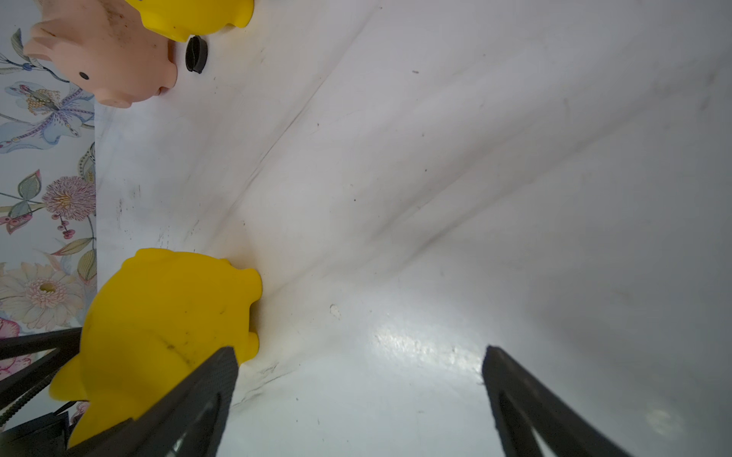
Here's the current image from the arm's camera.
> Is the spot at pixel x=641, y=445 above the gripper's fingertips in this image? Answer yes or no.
No.
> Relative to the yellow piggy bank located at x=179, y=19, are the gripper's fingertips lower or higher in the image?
Lower.
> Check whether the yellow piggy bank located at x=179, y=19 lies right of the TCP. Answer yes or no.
No.
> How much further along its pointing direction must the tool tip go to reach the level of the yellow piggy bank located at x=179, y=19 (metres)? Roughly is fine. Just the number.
0.17
